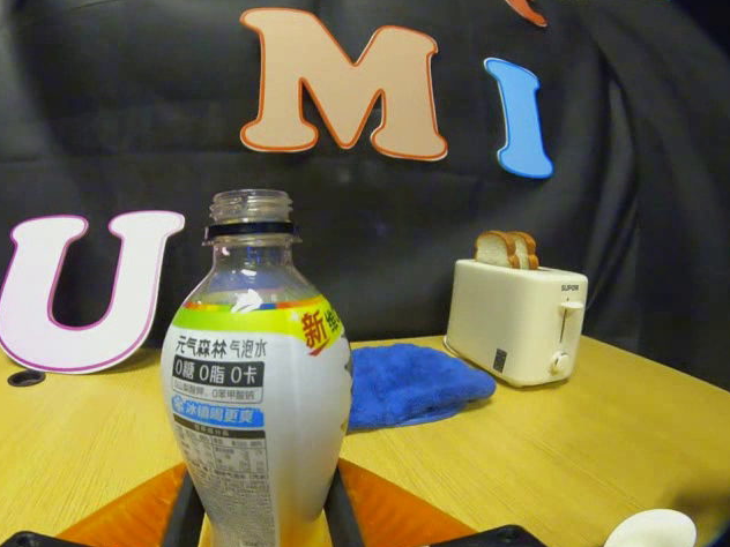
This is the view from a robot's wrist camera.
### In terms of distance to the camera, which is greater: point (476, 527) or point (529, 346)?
I think point (529, 346).

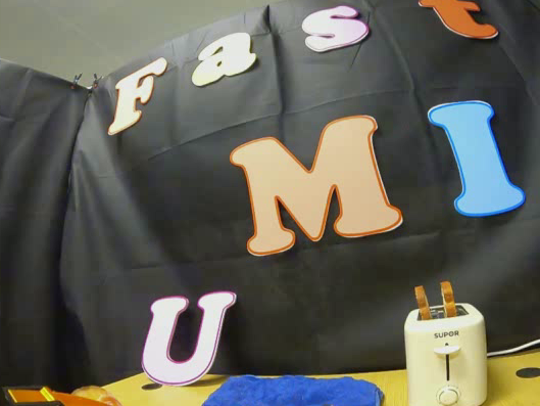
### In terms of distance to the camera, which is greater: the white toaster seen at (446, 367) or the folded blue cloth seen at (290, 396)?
I think the folded blue cloth.

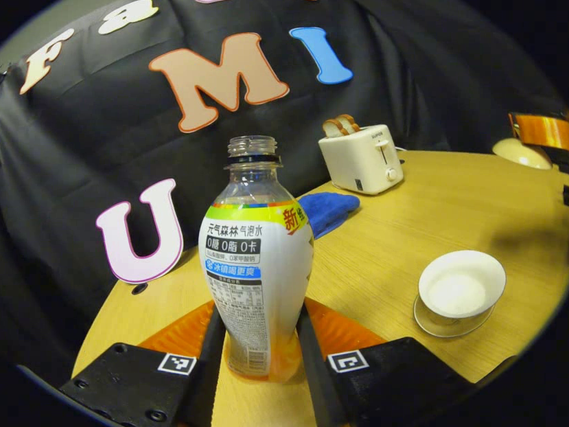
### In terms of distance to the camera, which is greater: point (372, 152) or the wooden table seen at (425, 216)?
I think point (372, 152).

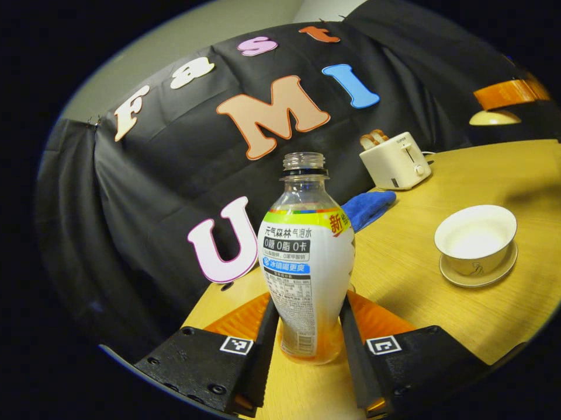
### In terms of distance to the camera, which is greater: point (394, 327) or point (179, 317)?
I think point (179, 317).

